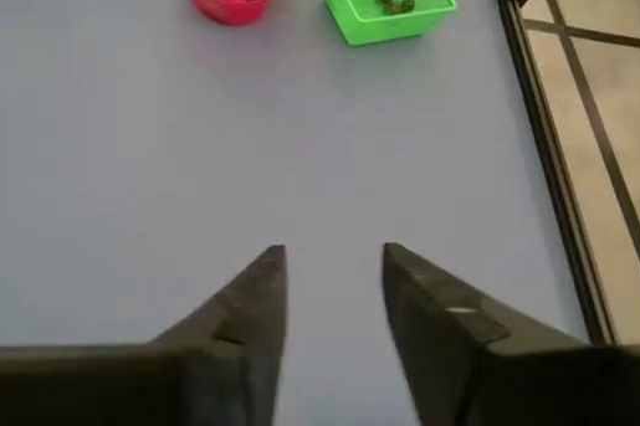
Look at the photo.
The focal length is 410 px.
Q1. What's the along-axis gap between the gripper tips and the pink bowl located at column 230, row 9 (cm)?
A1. 42.6cm.

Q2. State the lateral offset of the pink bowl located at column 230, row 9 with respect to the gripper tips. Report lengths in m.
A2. Left 0.085m.

